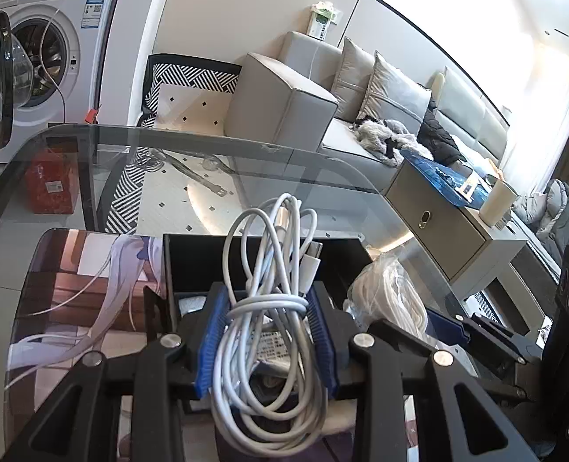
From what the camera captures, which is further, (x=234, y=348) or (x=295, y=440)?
(x=234, y=348)

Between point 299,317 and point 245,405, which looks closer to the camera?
point 245,405

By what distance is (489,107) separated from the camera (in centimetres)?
201.8

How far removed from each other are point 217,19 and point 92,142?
121.6 centimetres

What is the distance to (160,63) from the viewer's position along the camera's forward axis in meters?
1.112

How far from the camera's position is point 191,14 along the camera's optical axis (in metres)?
1.006

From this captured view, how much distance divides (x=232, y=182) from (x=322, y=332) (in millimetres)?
354

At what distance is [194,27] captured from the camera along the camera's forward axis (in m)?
1.066

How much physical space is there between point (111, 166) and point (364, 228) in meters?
0.407

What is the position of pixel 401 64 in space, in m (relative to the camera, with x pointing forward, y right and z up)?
(1.536, 0.862, 1.178)

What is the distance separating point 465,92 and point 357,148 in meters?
1.601

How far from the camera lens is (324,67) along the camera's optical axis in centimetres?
131.7

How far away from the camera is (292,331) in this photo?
0.332ft

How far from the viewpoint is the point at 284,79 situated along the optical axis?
840mm

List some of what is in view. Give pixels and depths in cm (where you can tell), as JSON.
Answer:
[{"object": "coiled white cable", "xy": [270, 314]}, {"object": "black box", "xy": [200, 244], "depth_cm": 18.7}, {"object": "bag", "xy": [389, 301], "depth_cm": 14.8}]

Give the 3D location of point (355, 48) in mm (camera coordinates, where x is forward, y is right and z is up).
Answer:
(1173, 396, 967)

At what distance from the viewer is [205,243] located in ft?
0.617

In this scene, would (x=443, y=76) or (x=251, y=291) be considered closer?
(x=251, y=291)
